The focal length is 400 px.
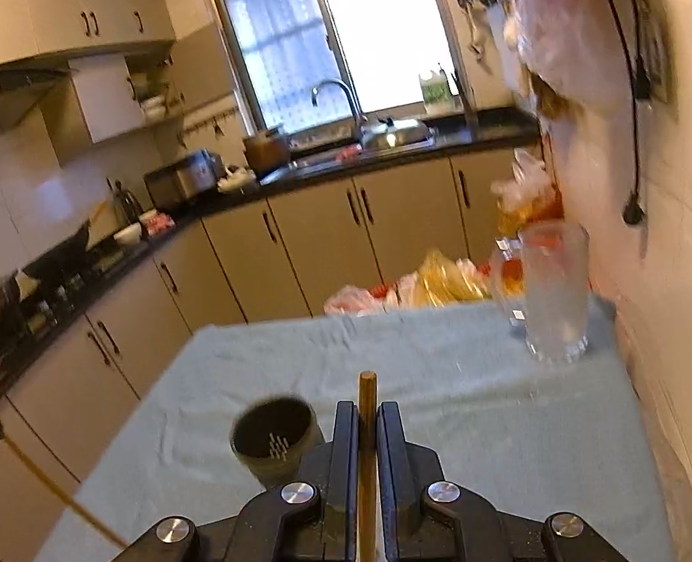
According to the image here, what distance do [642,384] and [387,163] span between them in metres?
1.072

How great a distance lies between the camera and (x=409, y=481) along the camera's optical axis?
79mm

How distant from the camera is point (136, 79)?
1.668 meters

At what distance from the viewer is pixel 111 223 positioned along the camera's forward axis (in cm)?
171.9

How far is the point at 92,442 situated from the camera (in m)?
0.967

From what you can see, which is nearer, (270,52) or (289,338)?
(289,338)

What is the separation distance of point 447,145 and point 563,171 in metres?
0.441

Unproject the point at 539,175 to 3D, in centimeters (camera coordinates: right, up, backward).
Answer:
(54.7, 31.0, -101.9)

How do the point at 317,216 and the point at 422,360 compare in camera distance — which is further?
the point at 317,216

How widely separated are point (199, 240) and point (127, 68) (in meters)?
0.957

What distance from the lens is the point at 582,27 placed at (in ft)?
1.351

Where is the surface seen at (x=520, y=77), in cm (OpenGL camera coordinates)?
(40.0, 48.3, -78.2)

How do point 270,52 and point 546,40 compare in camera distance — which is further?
point 270,52

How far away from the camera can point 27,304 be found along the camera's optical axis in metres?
1.181

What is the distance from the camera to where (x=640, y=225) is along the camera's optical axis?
0.507m

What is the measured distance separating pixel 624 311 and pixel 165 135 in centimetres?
228.9

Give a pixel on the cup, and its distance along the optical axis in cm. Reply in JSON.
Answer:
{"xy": [272, 439], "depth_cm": 34.5}

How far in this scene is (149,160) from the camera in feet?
6.598
